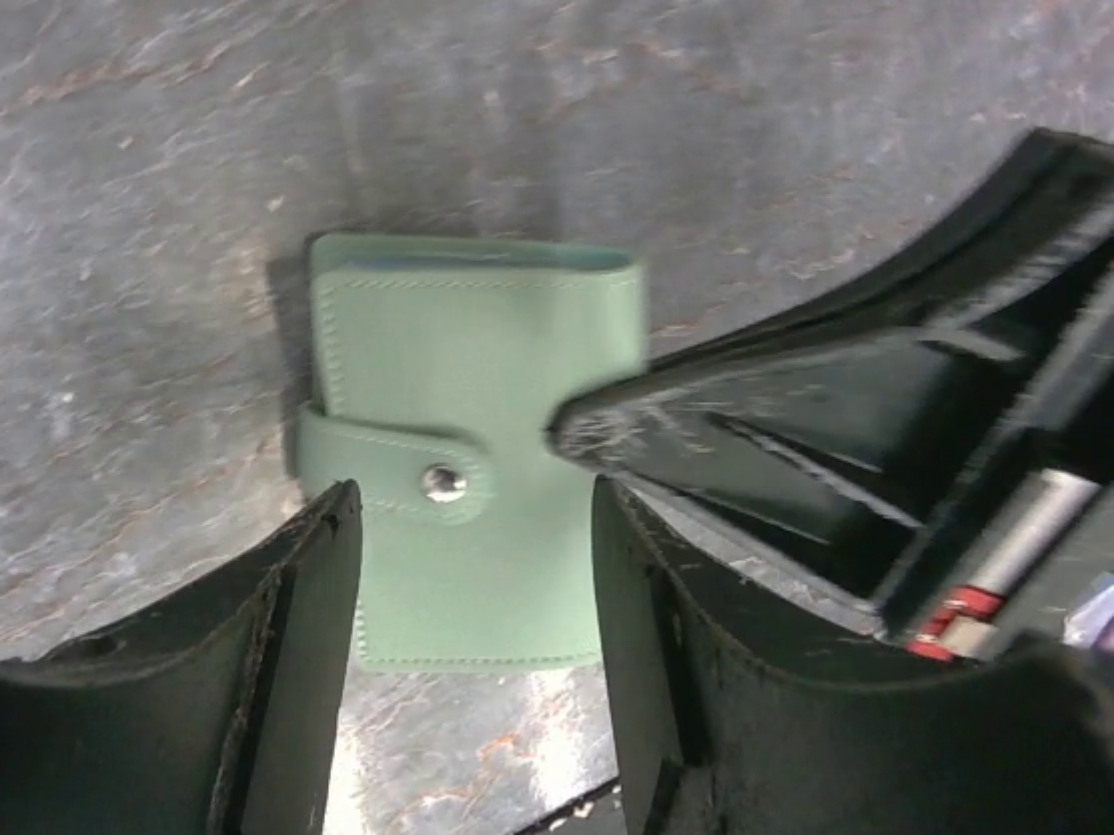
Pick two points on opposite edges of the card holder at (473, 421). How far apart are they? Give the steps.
True size ≈ 10.7 cm
Edges: (450, 671), (482, 241)
Apparent size = √((482 − 450)² + (671 − 241)²) = 431 px
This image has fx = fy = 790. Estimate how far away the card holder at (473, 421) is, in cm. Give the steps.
Depth = focal length × true size / apparent size = 790 × 10.7 / 431 = 19.6 cm
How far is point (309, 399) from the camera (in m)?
0.20
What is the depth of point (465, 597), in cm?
19.4
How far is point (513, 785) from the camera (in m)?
0.27
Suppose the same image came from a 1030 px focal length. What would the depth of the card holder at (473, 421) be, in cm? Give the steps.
Depth = focal length × true size / apparent size = 1030 × 10.7 / 431 = 25.6 cm
